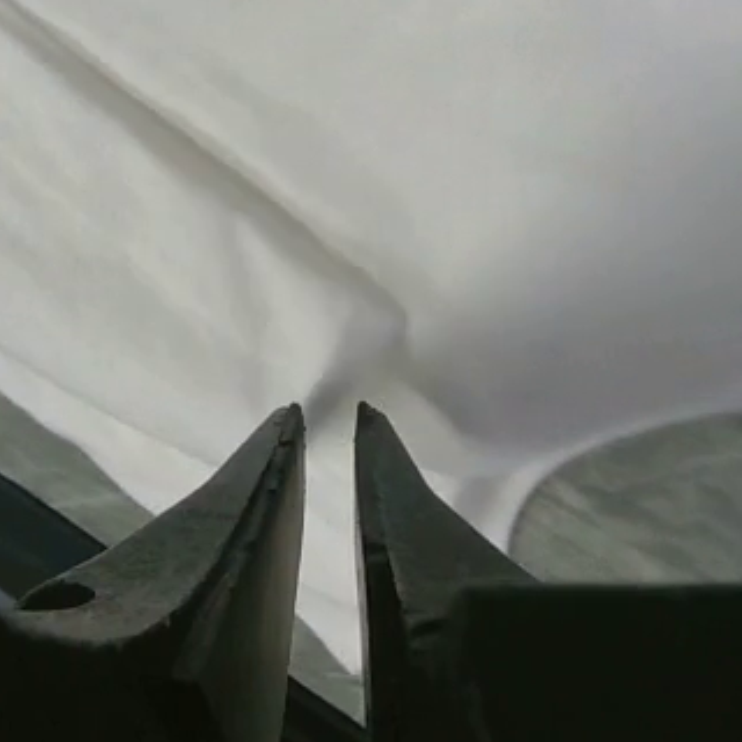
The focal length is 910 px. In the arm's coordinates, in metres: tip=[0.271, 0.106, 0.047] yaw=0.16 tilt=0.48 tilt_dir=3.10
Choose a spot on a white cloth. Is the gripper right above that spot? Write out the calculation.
White cloth: pixel (534, 107)
Going straight down, the gripper lands at: (382, 348)
Gap right in the image ≈ 0.018 m
Gap up in the image ≈ 0.050 m
Image right, in the arm's axes = (cos(yaw), sin(yaw)) = (cos(0.16), sin(0.16)) = (0.987, 0.159)
Image up, in the arm's axes = (-sin(yaw), cos(yaw)) = (-0.159, 0.987)
Move = gap right × image right + gap up × image up = 0.018 × (0.987, 0.159) + 0.050 × (-0.159, 0.987) = (0.010, 0.052) m
New position = tip + move = (0.271, 0.106) + (0.010, 0.052) = (0.281, 0.158) m
Distance to move = √(0.010² + 0.052²) = 0.053 m
Lined up (within 0.02 m)? 0.053 ≥ 0.02, so no
